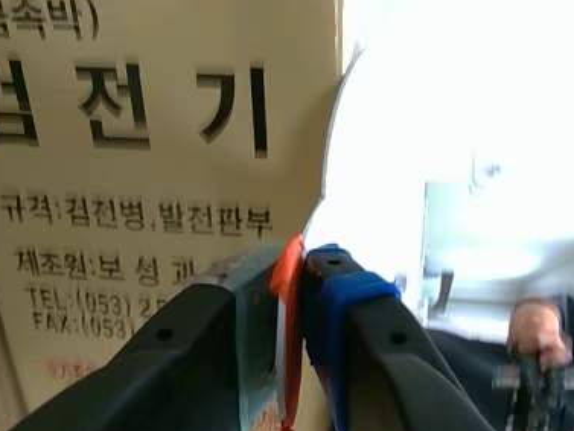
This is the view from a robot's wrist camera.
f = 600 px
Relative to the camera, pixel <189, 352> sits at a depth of 3 in.
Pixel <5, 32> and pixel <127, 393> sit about 4 in from each other.
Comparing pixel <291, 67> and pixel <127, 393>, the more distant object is pixel <291, 67>.
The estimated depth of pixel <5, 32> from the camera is 6 in.
